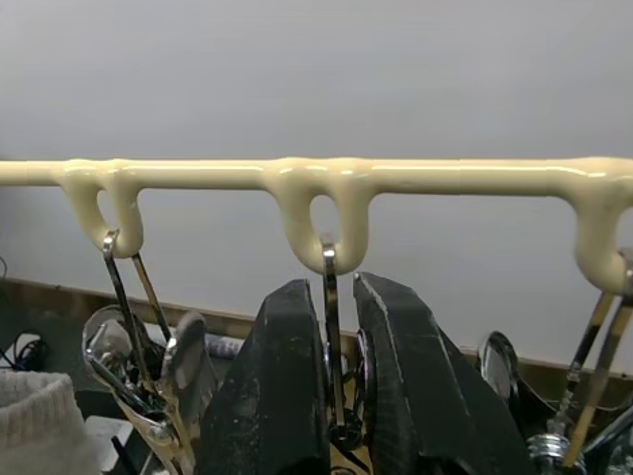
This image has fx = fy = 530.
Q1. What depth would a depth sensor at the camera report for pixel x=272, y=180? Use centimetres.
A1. 10.2 cm

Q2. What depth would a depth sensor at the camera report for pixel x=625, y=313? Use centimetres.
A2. 11.1 cm

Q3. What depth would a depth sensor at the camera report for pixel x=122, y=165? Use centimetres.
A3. 11.2 cm

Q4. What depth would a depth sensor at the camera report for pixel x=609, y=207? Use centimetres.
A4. 9.1 cm

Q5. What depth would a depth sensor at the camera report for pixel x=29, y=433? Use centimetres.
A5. 22.5 cm

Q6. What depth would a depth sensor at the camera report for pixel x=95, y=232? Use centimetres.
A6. 12.6 cm

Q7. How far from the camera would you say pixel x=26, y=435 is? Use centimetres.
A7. 22.4 cm

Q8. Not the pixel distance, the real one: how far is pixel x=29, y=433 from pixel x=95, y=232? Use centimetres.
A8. 15.2 cm

